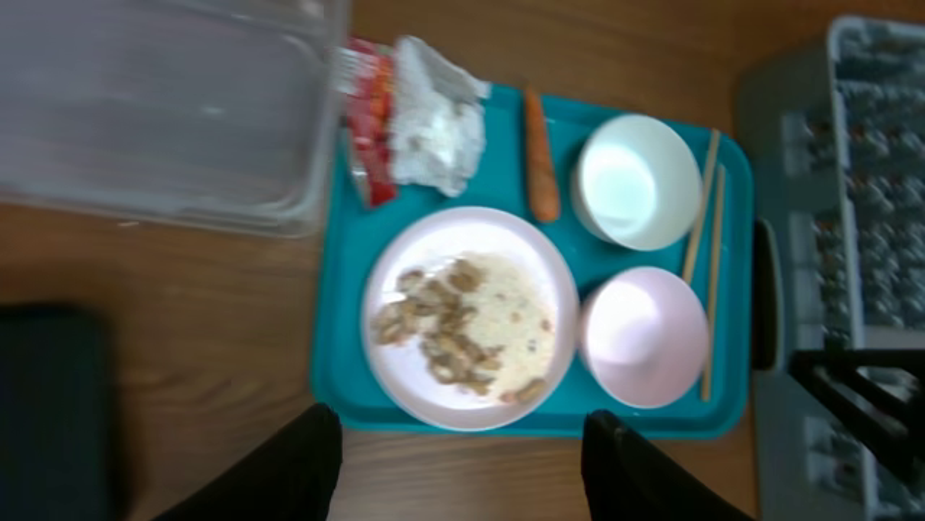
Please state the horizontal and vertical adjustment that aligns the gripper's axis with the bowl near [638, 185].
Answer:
Right by 17 cm / down by 6 cm
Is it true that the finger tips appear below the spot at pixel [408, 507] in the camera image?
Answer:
No
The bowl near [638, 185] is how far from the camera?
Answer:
45 cm
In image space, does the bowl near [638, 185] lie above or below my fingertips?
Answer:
Above
